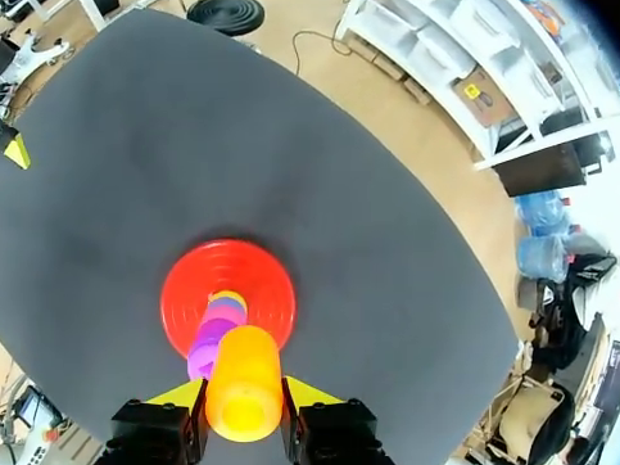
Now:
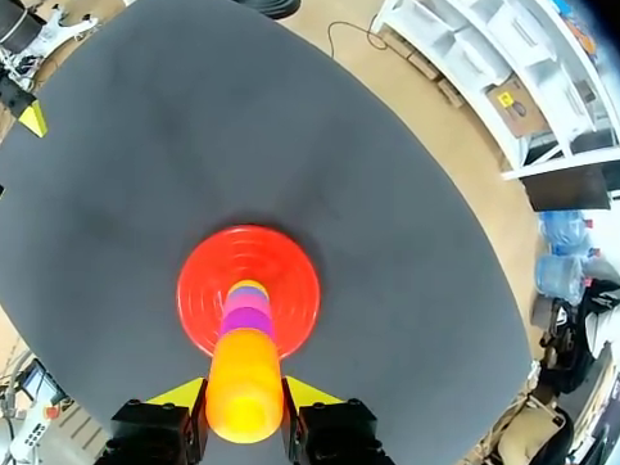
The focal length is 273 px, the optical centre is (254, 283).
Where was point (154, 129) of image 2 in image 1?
[129, 154]
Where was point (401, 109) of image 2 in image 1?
[369, 112]
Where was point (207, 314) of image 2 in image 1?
[189, 325]
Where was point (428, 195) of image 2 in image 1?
[393, 195]
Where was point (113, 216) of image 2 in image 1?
[96, 240]
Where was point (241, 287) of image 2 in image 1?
[220, 297]
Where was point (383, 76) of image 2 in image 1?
[349, 81]
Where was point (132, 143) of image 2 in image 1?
[109, 169]
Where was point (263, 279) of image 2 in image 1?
[240, 289]
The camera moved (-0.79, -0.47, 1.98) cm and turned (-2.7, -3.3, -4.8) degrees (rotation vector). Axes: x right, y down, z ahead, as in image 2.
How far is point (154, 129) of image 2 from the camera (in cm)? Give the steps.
In image 1: (129, 154)
Lens distortion: too large to triangulate
Depth by eye ≈ 30.6 cm
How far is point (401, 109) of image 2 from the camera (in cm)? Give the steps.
In image 1: (369, 112)
Lens distortion: too large to triangulate
Depth by eye ≈ 96.0 cm
